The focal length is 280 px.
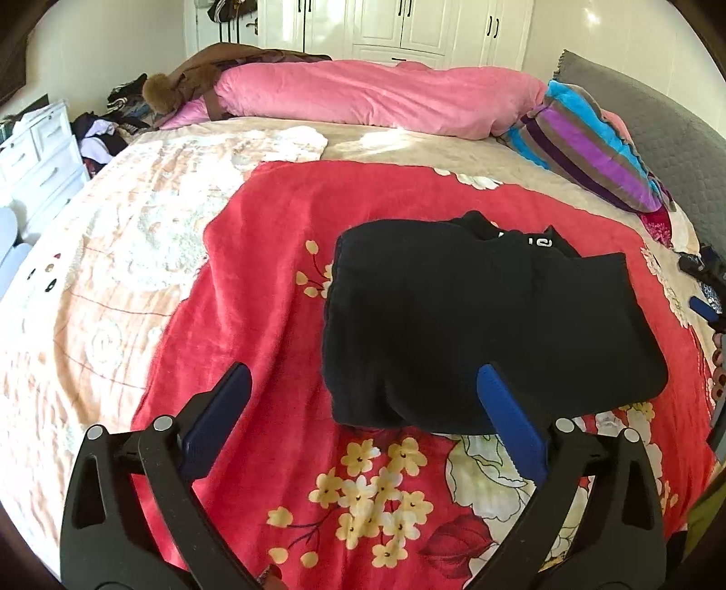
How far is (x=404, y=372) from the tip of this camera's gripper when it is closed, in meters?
0.055

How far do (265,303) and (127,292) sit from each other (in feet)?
0.619

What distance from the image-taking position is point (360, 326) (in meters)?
0.181

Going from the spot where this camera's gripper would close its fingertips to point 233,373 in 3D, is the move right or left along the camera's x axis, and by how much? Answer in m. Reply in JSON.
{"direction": "left", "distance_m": 0.049}

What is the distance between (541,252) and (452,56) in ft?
8.250

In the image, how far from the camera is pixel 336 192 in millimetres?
353

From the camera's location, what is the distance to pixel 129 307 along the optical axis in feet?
0.756

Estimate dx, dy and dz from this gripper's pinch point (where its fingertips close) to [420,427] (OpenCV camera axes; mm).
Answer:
(39, 58, 39)

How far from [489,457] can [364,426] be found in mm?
105

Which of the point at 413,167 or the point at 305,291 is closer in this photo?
the point at 305,291

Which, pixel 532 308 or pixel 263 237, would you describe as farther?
pixel 263 237

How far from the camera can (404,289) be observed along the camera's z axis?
9.10 inches

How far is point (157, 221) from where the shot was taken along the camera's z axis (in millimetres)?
325

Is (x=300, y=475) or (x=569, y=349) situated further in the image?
(x=569, y=349)

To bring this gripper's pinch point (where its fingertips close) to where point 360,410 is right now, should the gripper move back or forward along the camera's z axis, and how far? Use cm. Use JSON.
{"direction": "forward", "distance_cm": 2.9}

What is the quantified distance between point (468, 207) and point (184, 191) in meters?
0.454

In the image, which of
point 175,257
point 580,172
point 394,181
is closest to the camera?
point 175,257

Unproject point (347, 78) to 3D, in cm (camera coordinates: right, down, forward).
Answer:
(-4.0, -54.8, 57.4)

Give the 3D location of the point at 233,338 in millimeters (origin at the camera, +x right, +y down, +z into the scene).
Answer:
(-106, 40, 211)

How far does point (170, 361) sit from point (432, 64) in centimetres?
266.6

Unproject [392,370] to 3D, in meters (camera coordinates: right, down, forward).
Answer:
(0.019, 0.050, 0.169)

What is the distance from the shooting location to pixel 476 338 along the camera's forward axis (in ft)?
0.692

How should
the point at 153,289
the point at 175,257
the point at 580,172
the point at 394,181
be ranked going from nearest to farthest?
the point at 153,289 < the point at 175,257 < the point at 394,181 < the point at 580,172

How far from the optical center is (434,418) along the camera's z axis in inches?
6.78

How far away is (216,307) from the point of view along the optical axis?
23.2 centimetres

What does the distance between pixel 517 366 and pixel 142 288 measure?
390 mm

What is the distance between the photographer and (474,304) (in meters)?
0.226
